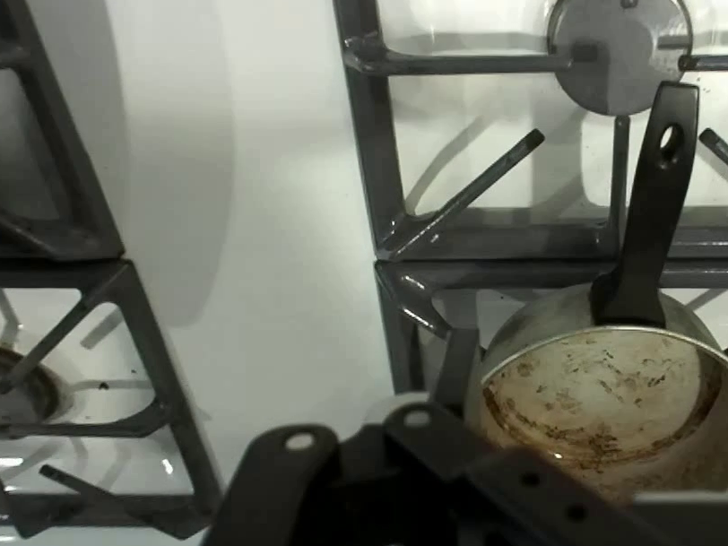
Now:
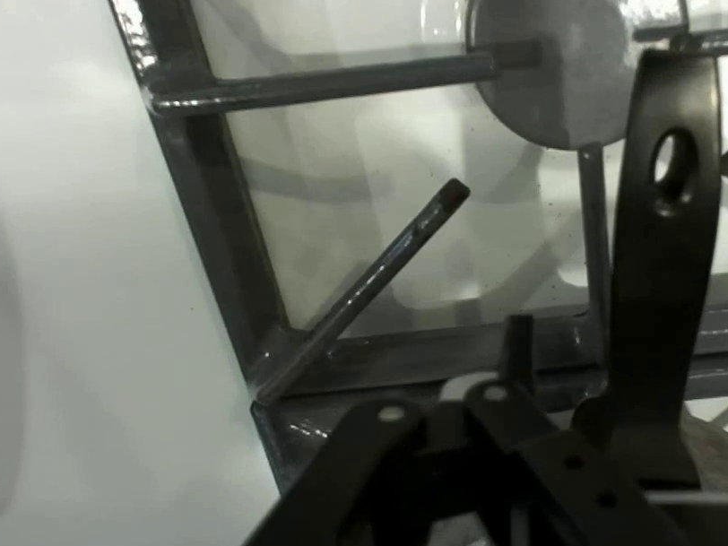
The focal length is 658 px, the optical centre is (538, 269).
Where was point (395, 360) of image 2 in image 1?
[476, 242]
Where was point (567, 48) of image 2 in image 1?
[613, 52]
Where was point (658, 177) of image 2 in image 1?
[661, 146]
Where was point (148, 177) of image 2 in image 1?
[332, 106]
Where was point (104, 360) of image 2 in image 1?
[280, 224]
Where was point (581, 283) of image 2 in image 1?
[603, 204]
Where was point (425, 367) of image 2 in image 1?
[493, 248]
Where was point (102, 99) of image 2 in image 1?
[312, 53]
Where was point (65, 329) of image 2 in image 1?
[259, 200]
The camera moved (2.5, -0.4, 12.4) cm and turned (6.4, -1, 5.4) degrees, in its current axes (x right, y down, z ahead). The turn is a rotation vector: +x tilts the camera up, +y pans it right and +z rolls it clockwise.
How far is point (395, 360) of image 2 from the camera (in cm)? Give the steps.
In image 1: (476, 242)
Lens distortion: small
With the camera's turn undone = (476, 242) rotated by (-6.4, 1, -5.4) degrees = (489, 321)
Disparity in x = 489 - 395 = 94 px
Pixels from centre = 489 - 538 = -49 px
Depth = (focal length * move right - pixels from centre * move ahead) / disparity = (658 * 2.5 - (-49) * 12.4) / 94 = (1645 - (-607.6)) / 94 = 2252.6 / 94 = 24.0 cm
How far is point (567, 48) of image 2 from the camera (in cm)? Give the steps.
In image 1: (613, 52)
Lens distortion: small
With the camera's turn undone = (613, 52) rotated by (-6.4, 1, -5.4) degrees = (605, 124)
Disparity in y = 124 - 48 = 76 px
Pixels from centre = 124 - 269 = -145 px
Depth = (focal length * move down - pixels from centre * move ahead) / disparity = (658 * (-0.4) - (-145) * 12.4) / 76 = (-263.2 - (-1798)) / 76 = 1534.8 / 76 = 20.2 cm
